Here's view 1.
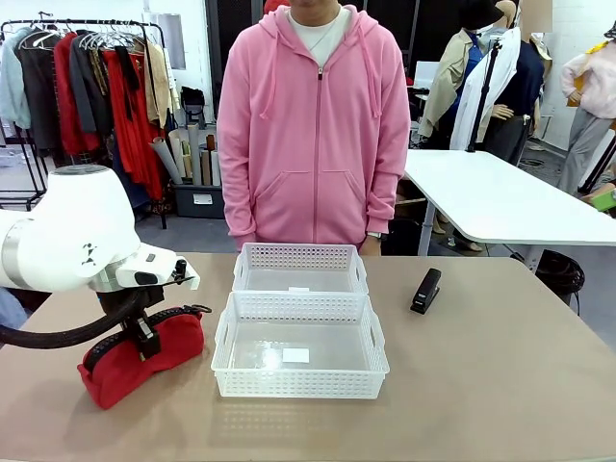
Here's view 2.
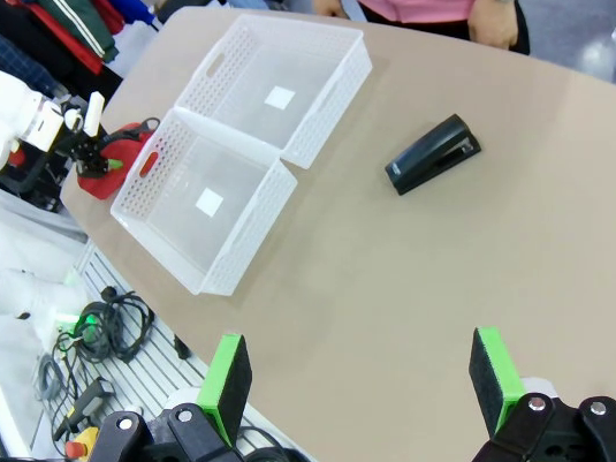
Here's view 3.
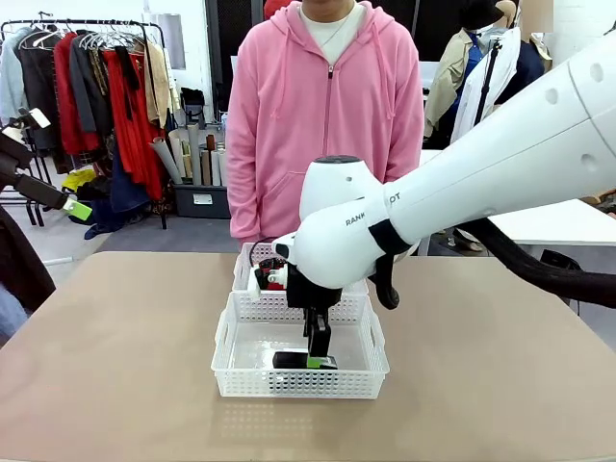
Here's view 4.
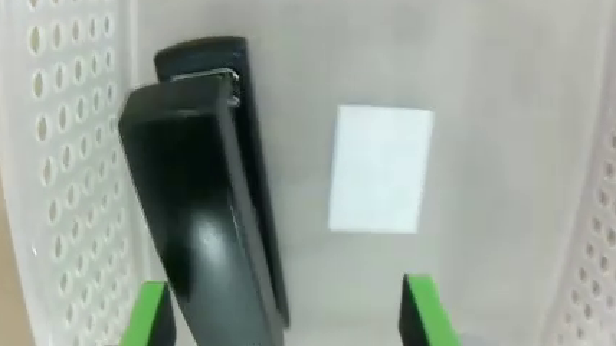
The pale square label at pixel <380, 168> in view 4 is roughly 4 cm across.
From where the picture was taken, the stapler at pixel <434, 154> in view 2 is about 48 cm away.
